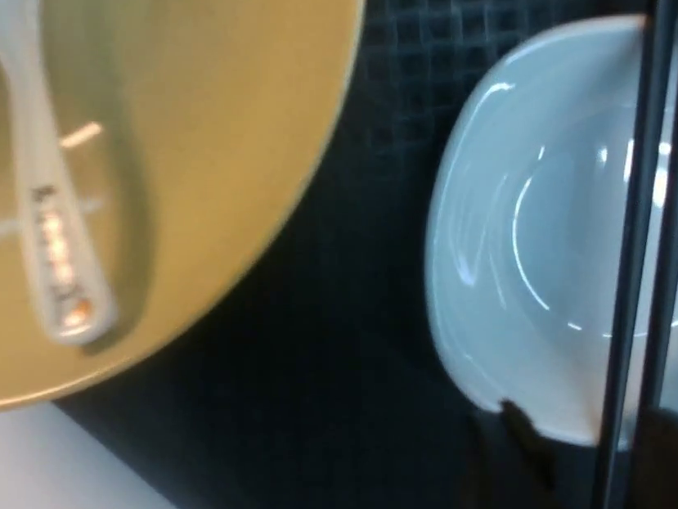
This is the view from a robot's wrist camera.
Which object has the greater depth, the spot at pixel (446, 166) or the spot at pixel (97, 422)?
(A) the spot at pixel (446, 166)
(B) the spot at pixel (97, 422)
B

Depth-wise, how much farther is the spot at pixel (280, 252) than the spot at pixel (51, 236)?
(A) 2 inches
(B) 3 inches
(C) 1 inch
A

Is the spot at pixel (635, 310) more than 20 inches from where the picture was taken?
(A) Yes
(B) No
B

The spot at pixel (599, 124) is less than 6 inches from camera, true?
(A) No
(B) Yes
A

How much distance separates the camera from the spot at pixel (10, 307)?
(A) 1 inch
(B) 2 inches
(C) 4 inches
(D) 8 inches
D

Determine the distance from the spot at pixel (635, 310) to the spot at pixel (10, 307).
(A) 12 inches
(B) 7 inches
B

